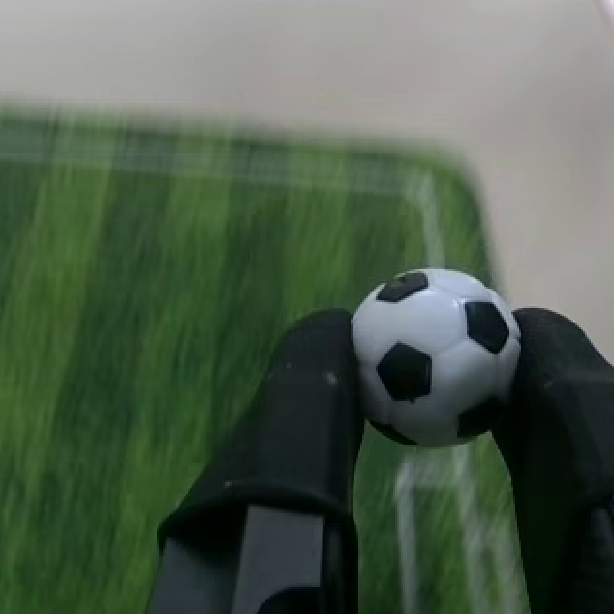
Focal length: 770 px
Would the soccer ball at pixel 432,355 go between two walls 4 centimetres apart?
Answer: yep
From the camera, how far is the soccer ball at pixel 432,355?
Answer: Around 3.3 inches.
